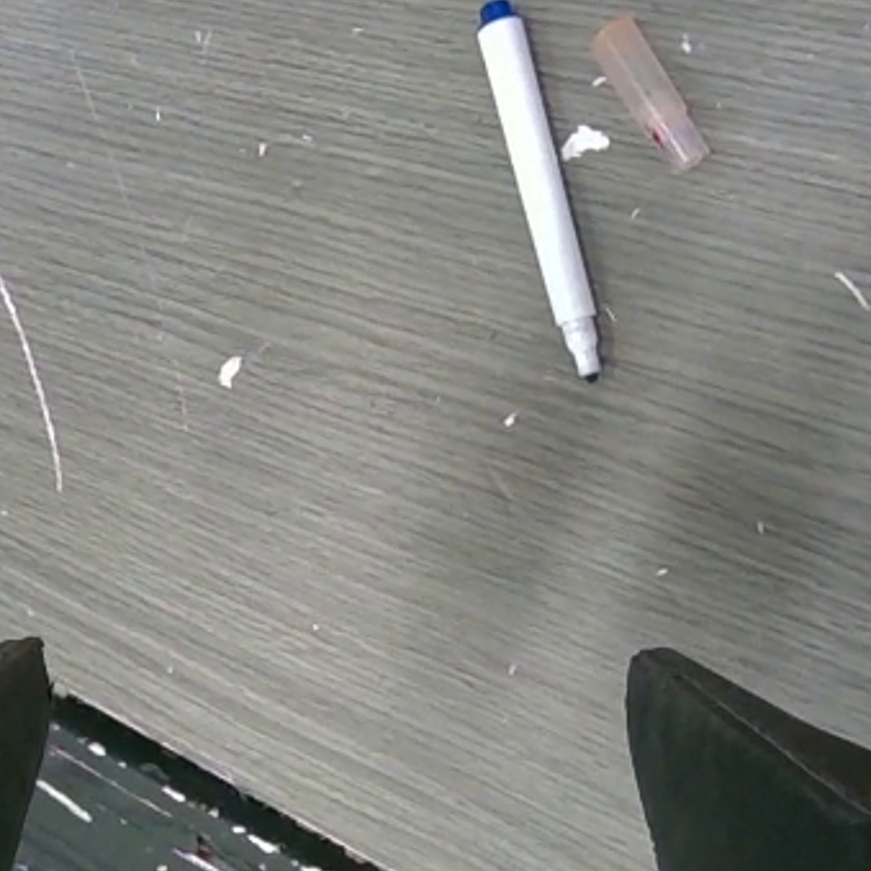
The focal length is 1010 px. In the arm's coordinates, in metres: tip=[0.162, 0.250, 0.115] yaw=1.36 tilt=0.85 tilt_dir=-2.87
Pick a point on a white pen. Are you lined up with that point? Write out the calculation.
White pen: at (502, 34)
Going straight down, the gripper lands at: (547, 563)
Gap right in the picture: about -0.008 m
Gap up in the picture: about 0.117 m
Picture right, in the arm's axes = (cos(yaw), sin(yaw)) = (cos(1.36), sin(1.36)) = (0.209, 0.978)
Picture up, in the arm's axes = (-sin(yaw), cos(yaw)) = (-0.978, 0.209)
Move = gap right * picture right + gap up * picture up = -0.008 * (0.209, 0.978) + 0.117 * (-0.978, 0.209) = (-0.116, 0.017) m
New position = tip + move = (0.162, 0.250) + (-0.116, 0.017) = (0.046, 0.267) m
Distance to move = sqrt((-0.116)^2 + 0.017^2) = 0.117 m
Lined up (within 0.02 m)? 0.117 >= 0.02, so no
